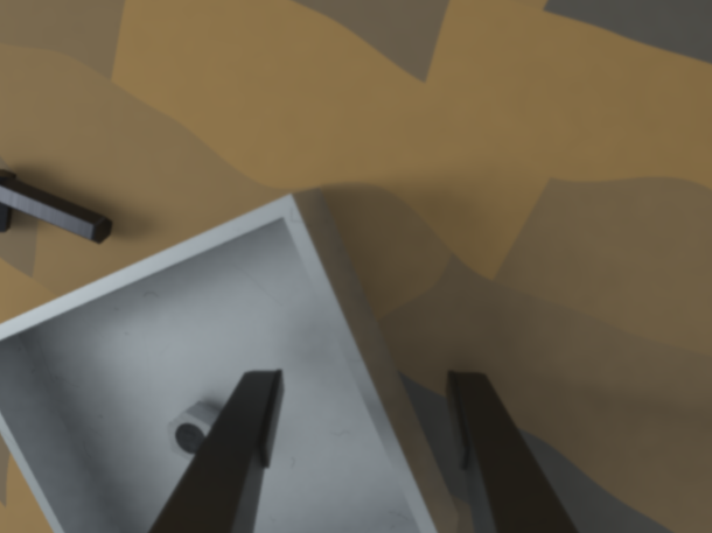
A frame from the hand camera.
The distance from the camera to pixel column 693, row 75 comes out to 3.7 in.
The distance from the camera to the hex key located at column 41, row 208 comes out to 5.2 in.
The distance from the camera to the tray located at column 196, row 345 comes out to 5.3 in.
The distance from the camera to the nut located at column 185, row 433 comes out to 5.4 in.
The distance from the camera to pixel column 206, row 243 comes out to 4.3 in.
The distance from the camera to pixel column 2, row 407 comes out to 5.4 in.
Pixel column 12, row 430 lies at roughly 5.4 in from the camera.
